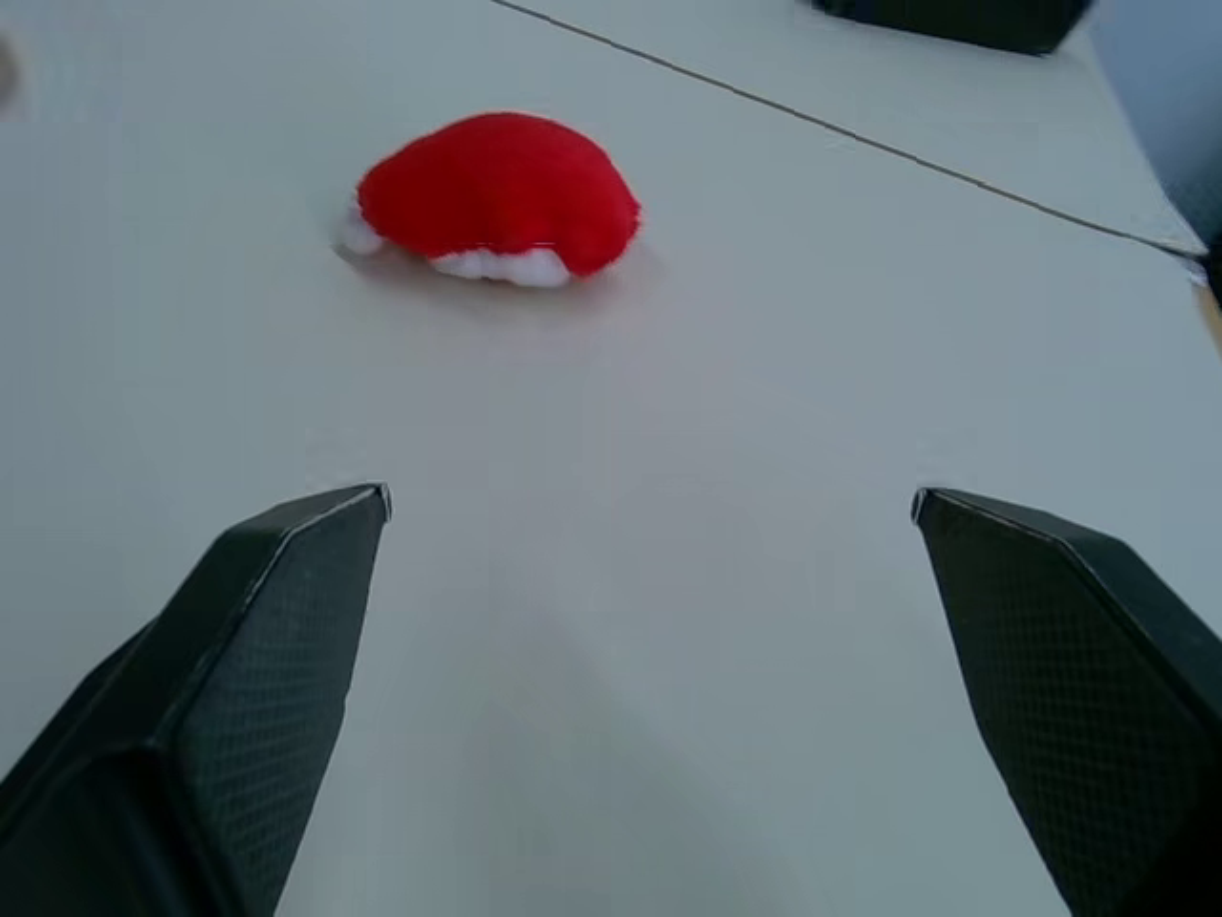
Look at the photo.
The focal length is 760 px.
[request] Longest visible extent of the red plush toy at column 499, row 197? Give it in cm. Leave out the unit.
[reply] 8.1
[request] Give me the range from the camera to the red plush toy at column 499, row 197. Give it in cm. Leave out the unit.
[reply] 20.5
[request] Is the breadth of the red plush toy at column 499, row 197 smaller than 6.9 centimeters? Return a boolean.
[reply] True
